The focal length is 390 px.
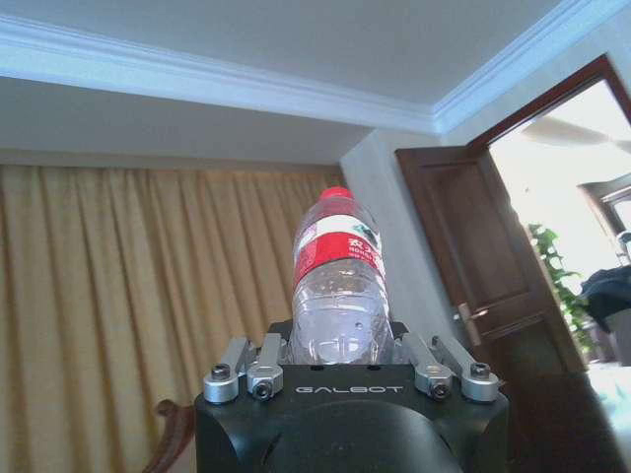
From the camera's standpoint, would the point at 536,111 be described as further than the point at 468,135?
No

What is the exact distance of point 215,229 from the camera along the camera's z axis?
2.598 meters

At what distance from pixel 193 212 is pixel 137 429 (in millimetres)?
1300

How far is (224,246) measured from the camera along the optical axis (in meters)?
2.588

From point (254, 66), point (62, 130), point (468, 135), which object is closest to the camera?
point (62, 130)

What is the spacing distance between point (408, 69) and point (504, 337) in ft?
5.738

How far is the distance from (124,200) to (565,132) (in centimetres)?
276.9

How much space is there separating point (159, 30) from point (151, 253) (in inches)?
46.53

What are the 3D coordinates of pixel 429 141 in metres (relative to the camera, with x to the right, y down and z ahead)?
(0.843, -0.752, 2.905)

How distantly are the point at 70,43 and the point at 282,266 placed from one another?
173.0cm

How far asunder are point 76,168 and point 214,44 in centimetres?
109.5

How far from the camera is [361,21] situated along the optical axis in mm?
1965

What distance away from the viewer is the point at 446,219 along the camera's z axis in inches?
93.53

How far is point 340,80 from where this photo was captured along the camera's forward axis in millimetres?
2400

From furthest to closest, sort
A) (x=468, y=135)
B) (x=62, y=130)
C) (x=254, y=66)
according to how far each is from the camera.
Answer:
(x=468, y=135)
(x=254, y=66)
(x=62, y=130)

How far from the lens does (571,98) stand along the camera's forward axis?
2336mm

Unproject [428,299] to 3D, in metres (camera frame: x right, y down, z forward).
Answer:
(0.677, 0.350, 2.357)

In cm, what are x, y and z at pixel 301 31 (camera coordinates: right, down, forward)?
(-7.8, -104.8, 192.0)

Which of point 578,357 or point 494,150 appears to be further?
point 494,150

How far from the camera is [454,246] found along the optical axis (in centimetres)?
232.4

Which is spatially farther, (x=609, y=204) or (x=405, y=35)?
(x=609, y=204)

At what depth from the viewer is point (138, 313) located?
208.6 cm

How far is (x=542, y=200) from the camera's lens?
2.690 m
